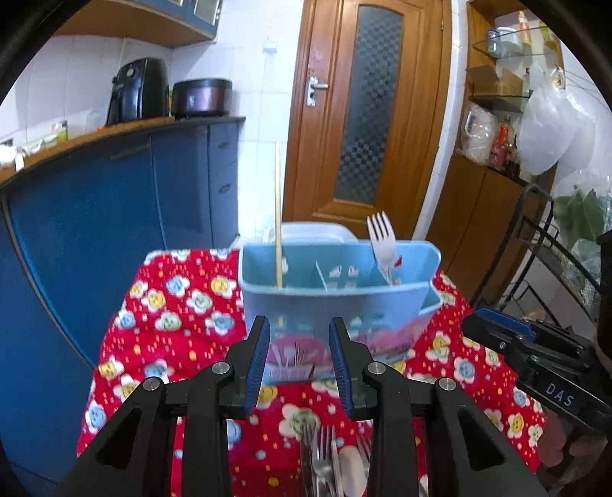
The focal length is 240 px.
Q1. How far away does the spot at pixel (386, 333) sit from the point where this was shot? A rough figure will do.
A1. Roughly 20 cm

Q2. Relative to the camera, is the spot at pixel (256, 94) nearer than the spot at pixel (357, 393)? Reply YES or NO.
A2. NO

Q3. depth from camera for the spot at pixel (320, 337)
A rough figure will do.
A3. Roughly 18 cm

Q4. the spot at pixel (402, 110) vs the spot at pixel (435, 388), which is further away
A4. The spot at pixel (402, 110)

